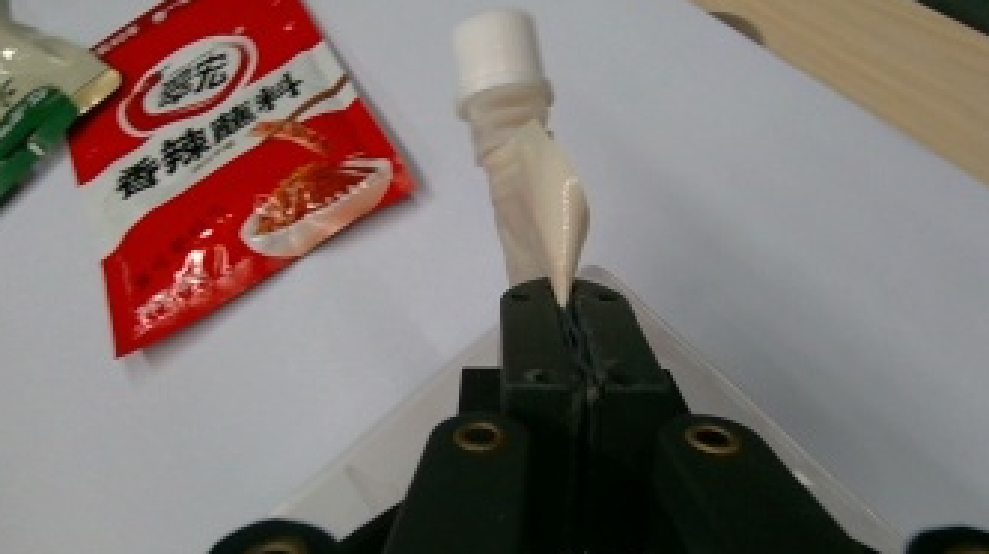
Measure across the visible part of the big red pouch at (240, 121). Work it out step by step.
True size: about 15.1 cm
Edge pixels: (94, 210), (337, 64)
Size in the image = sqrt((337 - 94)^2 + (210 - 64)^2) = 283 px
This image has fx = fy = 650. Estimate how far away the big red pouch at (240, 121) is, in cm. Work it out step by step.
Distance from the camera = focal length * true size / size in the image = 650 * 15.1 / 283 = 34.7 cm
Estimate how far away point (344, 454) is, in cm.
25.8
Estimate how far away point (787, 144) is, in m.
0.286
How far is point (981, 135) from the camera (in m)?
0.294
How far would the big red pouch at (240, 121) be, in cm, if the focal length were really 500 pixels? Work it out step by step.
Distance from the camera = focal length * true size / size in the image = 500 * 15.1 / 283 = 26.7 cm
